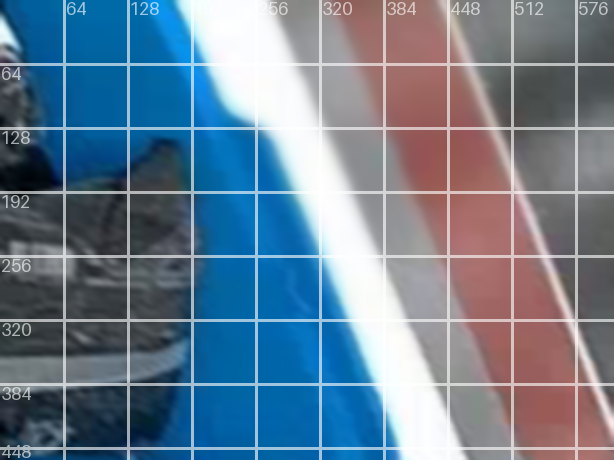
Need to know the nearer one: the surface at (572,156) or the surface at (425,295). The surface at (425,295) is nearer the lens.
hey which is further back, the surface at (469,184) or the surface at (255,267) The surface at (469,184) is the more distant one.
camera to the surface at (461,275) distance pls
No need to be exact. That's 2.4 meters.
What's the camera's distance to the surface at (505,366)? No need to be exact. That's 2.4 meters.
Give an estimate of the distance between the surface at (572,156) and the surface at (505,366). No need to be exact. About 1.6 meters, straight-line.
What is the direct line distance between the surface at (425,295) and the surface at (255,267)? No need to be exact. I'd say 2.0 meters.
